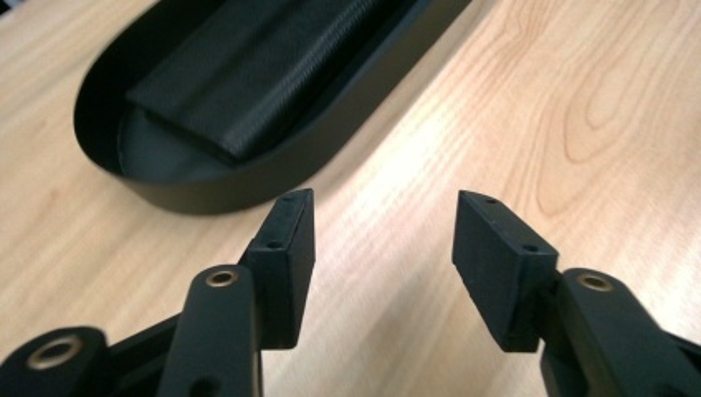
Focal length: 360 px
### distance from camera to point x=138, y=330? Tell me briefly.
Looks like 15.0 cm.

### what is distance of point x=65, y=153 to the camera
Answer in a sentence.
I'd estimate 21.4 cm.

### Depth to point x=572, y=338, please. Answer in a sentence.
I'd say 6.0 cm.

### Estimate depth: point x=311, y=19. Tell me briefly.
20.3 cm, roughly.

### As seen in the photo, which lies farther from the camera: point x=458, y=159 or point x=508, y=326? Answer in a sentence.
Point x=458, y=159 lies farther out.

### Need depth of point x=533, y=151 from the camera. Tell me briefly.
About 16.1 cm from the camera.

### Say how far point x=311, y=19 is from point x=458, y=159. Tell me briefly.
Somewhere around 11.7 cm.

